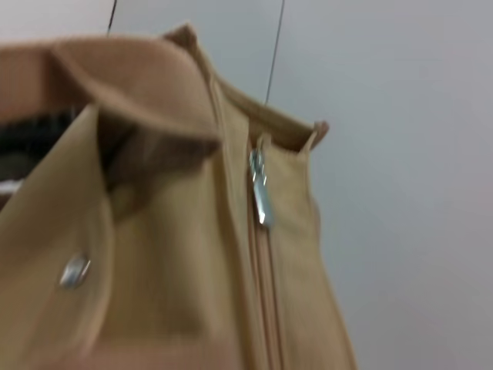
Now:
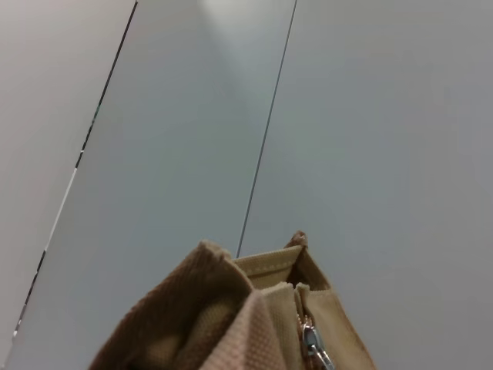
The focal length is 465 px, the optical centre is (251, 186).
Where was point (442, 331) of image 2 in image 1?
[448, 212]
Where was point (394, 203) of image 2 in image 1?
[402, 96]
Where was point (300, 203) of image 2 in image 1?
[310, 104]
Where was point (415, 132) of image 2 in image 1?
[424, 21]
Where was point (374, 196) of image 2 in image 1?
[383, 90]
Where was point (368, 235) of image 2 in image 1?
[378, 129]
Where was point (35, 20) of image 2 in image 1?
out of view
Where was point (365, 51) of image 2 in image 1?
out of view
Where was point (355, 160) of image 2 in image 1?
[364, 56]
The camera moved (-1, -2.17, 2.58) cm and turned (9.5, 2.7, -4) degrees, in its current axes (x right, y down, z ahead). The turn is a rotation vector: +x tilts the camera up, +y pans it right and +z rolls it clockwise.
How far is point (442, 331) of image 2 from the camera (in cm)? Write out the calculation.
In image 1: (448, 212)
Lens distortion: small
Without the rotation = (448, 212) rotated by (-9.5, -2.7, 4) degrees = (422, 303)
Shift in y = 303 - 331 = -28 px
Pixels from centre = 303 - 186 = 117 px
Depth = (focal length · move down - pixels from centre · move ahead) / shift = (465 · (-2.17) - 117 · 2.58) / (-28) = (-1009.05 - 301.86) / (-28) = -1310.91 / (-28) = 46.8 cm
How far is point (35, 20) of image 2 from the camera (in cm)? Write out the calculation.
In image 1: out of view, so can't triangulate
Depth by eye ≈ 82.5 cm
